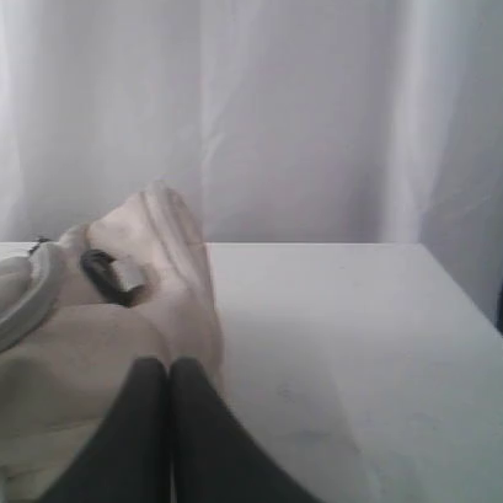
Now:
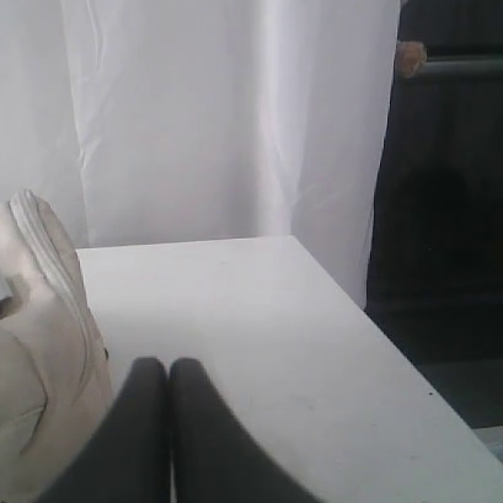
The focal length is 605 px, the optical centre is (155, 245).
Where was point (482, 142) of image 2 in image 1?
out of view
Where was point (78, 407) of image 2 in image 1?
hidden
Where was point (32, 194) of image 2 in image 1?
[166, 186]
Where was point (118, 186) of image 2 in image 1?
[238, 182]
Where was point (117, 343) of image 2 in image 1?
[232, 340]
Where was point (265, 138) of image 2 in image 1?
[399, 140]
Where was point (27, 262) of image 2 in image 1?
[158, 252]
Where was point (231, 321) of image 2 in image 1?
[352, 329]
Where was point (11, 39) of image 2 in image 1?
[145, 34]
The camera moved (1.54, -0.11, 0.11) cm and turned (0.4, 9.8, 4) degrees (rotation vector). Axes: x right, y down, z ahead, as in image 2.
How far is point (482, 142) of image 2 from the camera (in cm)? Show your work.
Match in image 1: out of view, so can't triangulate
Estimated depth ≈ 112.5 cm
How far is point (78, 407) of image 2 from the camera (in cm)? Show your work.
Match in image 1: hidden, so can't triangulate
Estimated depth ≈ 27.8 cm
